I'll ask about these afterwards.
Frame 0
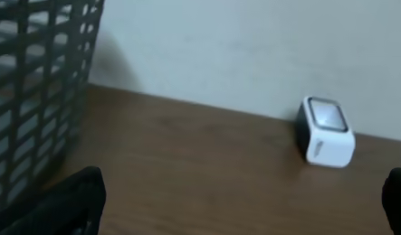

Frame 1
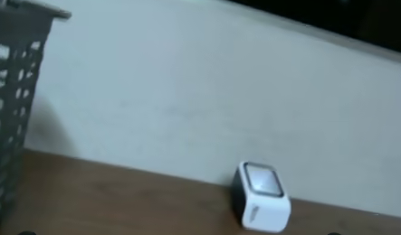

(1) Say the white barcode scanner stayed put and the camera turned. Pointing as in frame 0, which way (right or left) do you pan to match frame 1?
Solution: right
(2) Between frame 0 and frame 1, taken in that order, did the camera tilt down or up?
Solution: up
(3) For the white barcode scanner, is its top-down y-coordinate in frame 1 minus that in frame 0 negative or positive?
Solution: positive
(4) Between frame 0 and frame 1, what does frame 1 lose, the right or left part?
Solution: left
